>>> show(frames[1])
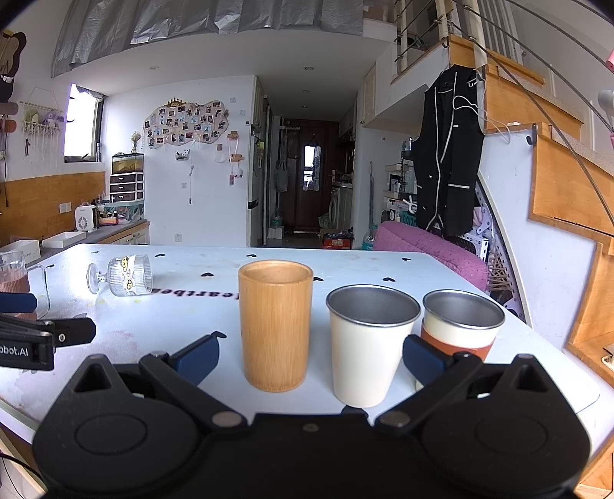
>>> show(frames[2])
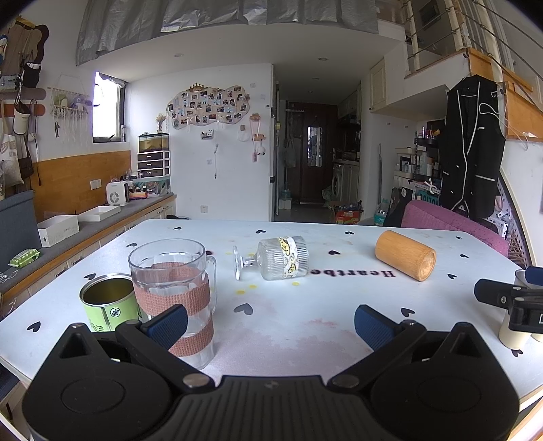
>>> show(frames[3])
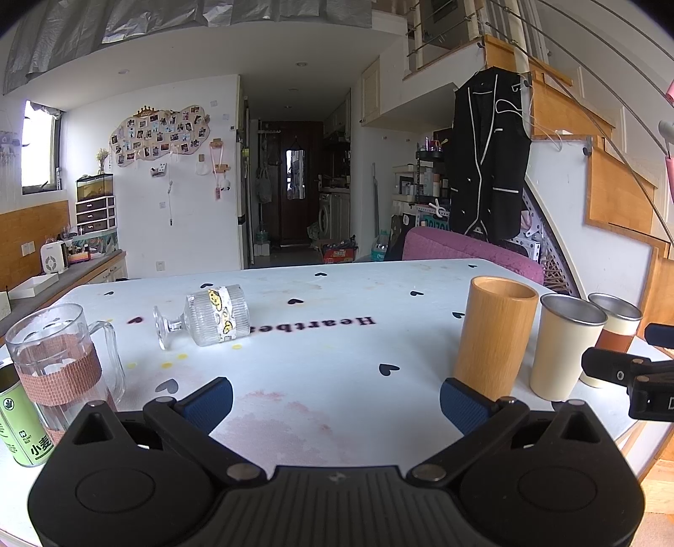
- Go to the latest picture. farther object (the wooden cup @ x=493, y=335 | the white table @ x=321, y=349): white table
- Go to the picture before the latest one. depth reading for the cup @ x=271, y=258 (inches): 16.6
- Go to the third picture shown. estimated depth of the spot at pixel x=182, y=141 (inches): 83.7
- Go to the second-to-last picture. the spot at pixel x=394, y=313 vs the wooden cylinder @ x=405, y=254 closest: spot at pixel x=394, y=313
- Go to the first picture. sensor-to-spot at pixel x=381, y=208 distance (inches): 102.0
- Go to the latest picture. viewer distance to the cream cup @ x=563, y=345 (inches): 10.0
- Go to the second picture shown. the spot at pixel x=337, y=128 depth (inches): 168.2
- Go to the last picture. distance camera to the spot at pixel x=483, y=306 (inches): 10.2
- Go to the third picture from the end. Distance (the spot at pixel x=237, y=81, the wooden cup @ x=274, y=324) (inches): 112.0
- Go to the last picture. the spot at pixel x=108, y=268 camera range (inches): 78.0
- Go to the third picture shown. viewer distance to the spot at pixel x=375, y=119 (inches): 80.8
